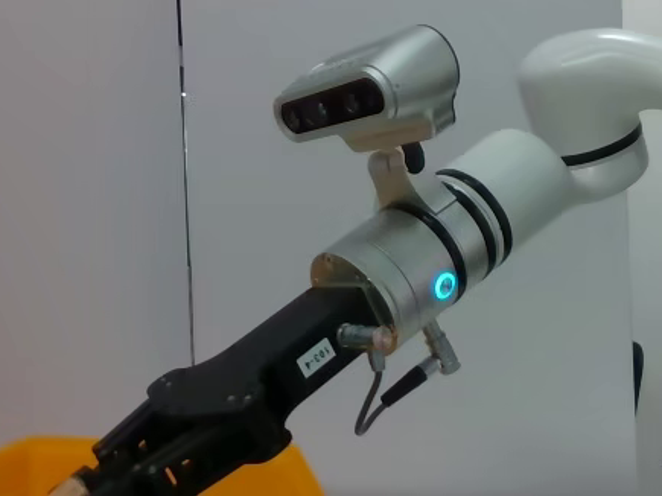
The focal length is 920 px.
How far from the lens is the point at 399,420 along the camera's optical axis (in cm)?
83.0

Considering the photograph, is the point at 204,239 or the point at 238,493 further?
the point at 204,239

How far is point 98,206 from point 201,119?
163 mm

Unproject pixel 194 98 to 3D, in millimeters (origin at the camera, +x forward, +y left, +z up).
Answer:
(877, 129, 142)

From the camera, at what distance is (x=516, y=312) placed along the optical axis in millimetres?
796

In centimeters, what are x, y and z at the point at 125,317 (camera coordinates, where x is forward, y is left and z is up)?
(79.0, 17.3, -5.8)

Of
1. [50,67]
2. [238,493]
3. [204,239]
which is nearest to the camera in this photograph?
[238,493]

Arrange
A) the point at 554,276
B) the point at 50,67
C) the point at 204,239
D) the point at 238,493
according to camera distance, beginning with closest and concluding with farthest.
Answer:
1. the point at 238,493
2. the point at 50,67
3. the point at 554,276
4. the point at 204,239

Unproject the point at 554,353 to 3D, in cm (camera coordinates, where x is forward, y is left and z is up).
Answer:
(78.8, -19.0, -9.0)

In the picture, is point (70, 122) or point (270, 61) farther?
point (270, 61)

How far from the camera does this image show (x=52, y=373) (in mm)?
698

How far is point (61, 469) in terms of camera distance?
0.586 metres

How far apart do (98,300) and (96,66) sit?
0.190 meters

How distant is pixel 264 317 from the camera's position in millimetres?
867

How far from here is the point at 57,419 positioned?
0.703 metres

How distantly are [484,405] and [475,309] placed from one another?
8.4cm

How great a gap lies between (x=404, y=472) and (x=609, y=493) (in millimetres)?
176

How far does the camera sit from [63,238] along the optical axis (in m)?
0.711

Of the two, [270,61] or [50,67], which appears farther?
[270,61]

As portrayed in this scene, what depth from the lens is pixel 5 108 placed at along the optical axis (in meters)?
0.653

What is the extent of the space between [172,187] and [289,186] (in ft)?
0.362

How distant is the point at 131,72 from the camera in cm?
80.6

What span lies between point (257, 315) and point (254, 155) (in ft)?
0.490
